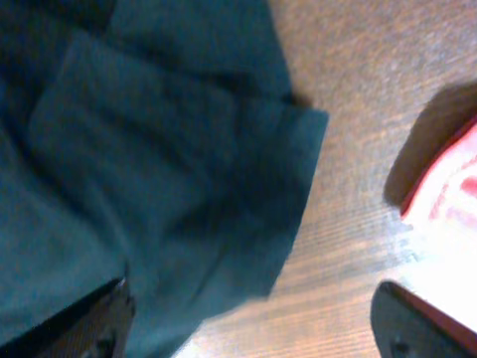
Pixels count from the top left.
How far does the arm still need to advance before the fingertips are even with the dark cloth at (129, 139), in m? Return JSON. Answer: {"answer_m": 0.071}
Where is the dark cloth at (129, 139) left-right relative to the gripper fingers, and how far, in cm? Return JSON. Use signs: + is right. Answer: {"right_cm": -5.7}
